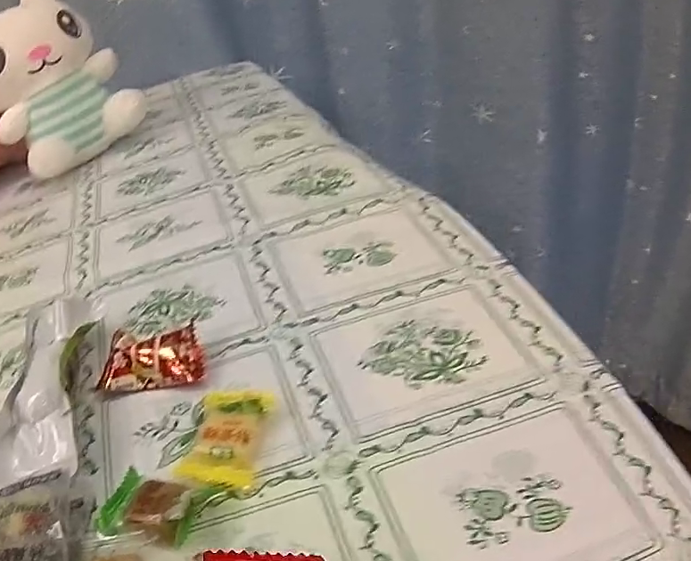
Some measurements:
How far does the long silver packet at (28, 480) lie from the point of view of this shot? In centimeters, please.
about 23.2 cm
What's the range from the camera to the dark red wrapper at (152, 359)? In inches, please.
about 11.5 in
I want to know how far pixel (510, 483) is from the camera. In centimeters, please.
about 22.6 cm
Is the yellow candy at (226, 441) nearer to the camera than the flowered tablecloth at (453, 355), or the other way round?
the yellow candy
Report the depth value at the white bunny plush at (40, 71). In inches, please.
about 19.2 in
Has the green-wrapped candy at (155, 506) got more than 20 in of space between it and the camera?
no
